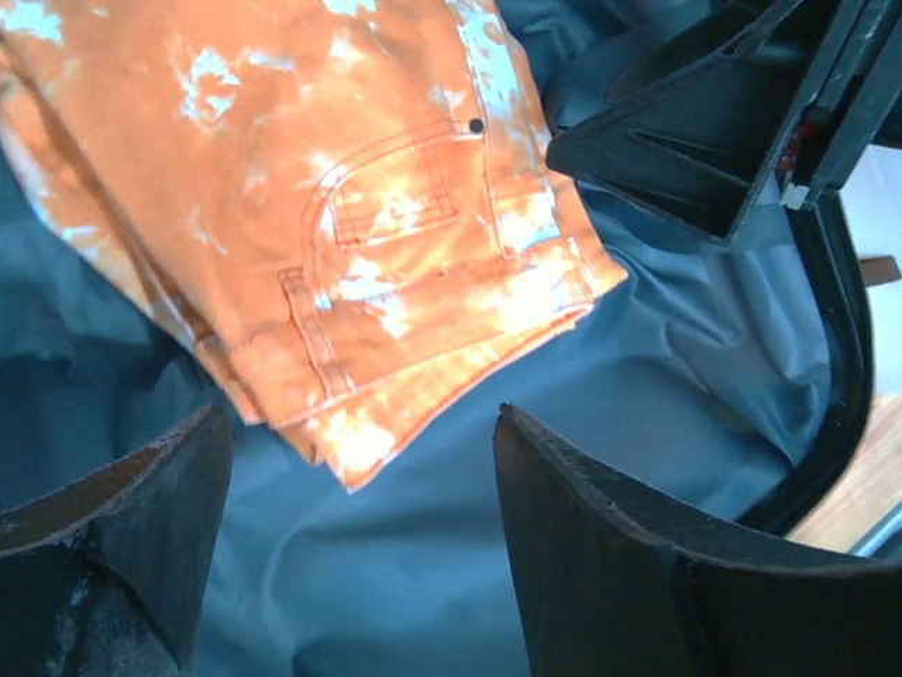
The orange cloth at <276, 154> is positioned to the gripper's left.
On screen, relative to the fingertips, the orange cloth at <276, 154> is higher.
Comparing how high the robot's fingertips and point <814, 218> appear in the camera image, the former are lower.
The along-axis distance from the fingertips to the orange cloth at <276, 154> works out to 15.4 centimetres.
